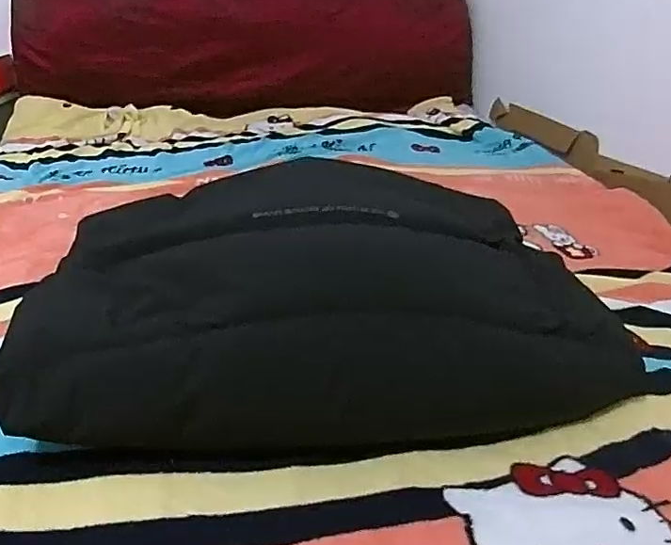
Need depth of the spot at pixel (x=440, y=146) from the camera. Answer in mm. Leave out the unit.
1502
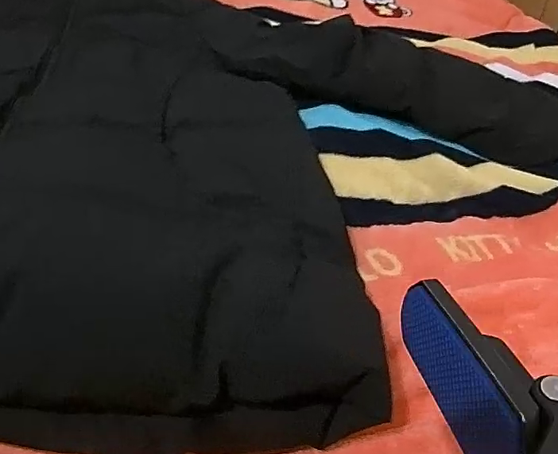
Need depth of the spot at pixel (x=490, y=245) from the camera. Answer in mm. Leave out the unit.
372
